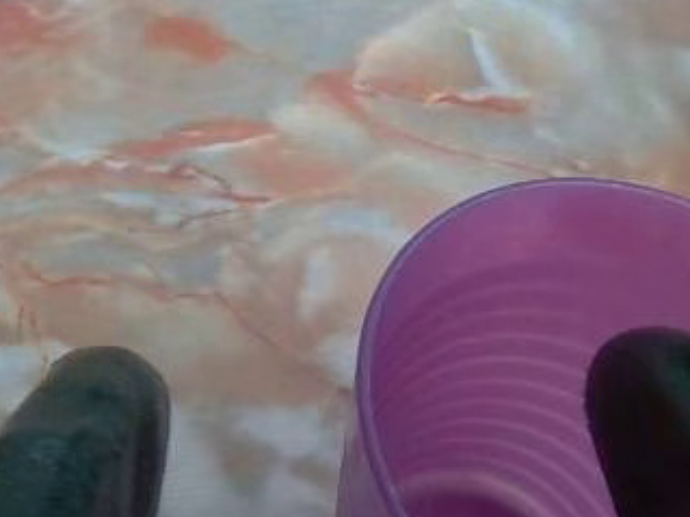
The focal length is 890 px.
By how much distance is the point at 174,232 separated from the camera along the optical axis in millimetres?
218

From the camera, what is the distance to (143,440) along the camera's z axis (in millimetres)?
85

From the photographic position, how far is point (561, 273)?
13.3cm

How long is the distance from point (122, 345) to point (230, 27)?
0.387 ft

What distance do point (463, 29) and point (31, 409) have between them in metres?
0.236

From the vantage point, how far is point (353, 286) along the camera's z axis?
0.217 m

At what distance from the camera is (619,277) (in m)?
0.131

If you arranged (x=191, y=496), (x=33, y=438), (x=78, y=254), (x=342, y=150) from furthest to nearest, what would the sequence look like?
(x=342, y=150), (x=78, y=254), (x=191, y=496), (x=33, y=438)

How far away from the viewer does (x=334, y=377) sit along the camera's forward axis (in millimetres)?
199

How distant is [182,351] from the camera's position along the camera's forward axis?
7.74 inches

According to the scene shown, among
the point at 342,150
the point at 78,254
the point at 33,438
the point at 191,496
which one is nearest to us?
the point at 33,438

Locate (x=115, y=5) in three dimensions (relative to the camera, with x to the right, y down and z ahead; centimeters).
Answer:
(-6.9, -7.5, 26.9)

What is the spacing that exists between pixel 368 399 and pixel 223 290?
0.113m

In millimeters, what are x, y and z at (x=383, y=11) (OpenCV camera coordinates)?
(12, -78, 289)

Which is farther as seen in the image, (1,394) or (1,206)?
(1,206)

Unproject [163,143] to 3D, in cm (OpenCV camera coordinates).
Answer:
(-4.8, -3.0, 23.6)

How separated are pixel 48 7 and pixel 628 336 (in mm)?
218

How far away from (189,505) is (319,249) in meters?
0.075

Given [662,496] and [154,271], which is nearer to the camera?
[662,496]

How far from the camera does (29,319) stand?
195 mm

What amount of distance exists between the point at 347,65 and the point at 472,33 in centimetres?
4.7

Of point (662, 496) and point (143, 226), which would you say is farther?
point (143, 226)

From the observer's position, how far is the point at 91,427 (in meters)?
0.078
